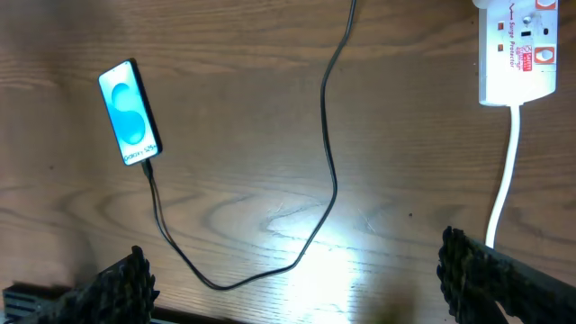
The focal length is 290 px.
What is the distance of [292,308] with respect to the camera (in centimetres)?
42.0

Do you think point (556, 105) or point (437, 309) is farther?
point (437, 309)

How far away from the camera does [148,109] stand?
45.8cm

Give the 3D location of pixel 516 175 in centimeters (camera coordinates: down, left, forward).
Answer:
(1.8, -26.4, 33.1)

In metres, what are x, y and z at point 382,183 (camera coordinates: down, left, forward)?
(0.029, -0.125, 0.372)

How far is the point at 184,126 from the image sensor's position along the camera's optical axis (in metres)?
0.446

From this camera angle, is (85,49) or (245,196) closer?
(245,196)

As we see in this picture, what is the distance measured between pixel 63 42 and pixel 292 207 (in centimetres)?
48.5

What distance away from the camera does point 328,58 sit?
37.9 cm

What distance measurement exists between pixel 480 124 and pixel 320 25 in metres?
0.228

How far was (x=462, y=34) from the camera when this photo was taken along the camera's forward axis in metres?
0.336

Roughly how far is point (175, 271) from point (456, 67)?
1.620ft

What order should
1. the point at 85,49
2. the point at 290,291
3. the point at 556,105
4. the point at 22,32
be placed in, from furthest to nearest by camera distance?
the point at 22,32, the point at 85,49, the point at 290,291, the point at 556,105

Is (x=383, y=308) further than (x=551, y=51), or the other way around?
(x=383, y=308)

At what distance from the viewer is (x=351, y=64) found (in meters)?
0.372

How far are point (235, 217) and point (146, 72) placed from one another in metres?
0.267

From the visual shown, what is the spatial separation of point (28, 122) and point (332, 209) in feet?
1.887

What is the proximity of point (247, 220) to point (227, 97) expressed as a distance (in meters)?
0.181

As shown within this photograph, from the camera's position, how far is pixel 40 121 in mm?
527

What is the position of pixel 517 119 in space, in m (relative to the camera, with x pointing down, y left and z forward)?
(-0.046, -0.258, 0.322)

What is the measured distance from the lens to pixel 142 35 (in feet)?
1.488

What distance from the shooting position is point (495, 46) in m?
0.307

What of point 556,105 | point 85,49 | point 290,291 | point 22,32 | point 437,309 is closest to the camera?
point 556,105
